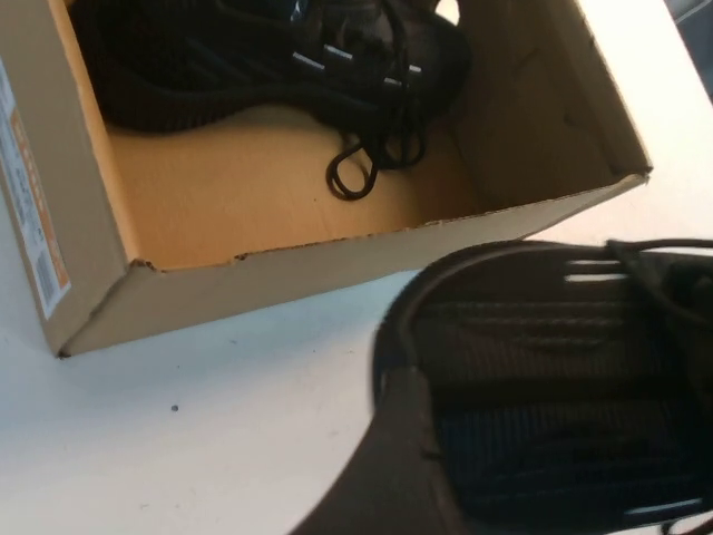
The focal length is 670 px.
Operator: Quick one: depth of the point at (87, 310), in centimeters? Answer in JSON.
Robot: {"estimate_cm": 23.9}
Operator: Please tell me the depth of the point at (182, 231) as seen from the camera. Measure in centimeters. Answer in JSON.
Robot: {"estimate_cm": 35.4}
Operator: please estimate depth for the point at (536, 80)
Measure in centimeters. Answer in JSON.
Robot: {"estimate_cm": 42.6}
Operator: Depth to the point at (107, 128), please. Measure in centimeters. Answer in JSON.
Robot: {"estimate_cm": 35.0}
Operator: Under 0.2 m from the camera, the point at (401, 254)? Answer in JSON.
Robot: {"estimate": false}
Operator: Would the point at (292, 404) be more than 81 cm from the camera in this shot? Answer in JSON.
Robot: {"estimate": false}
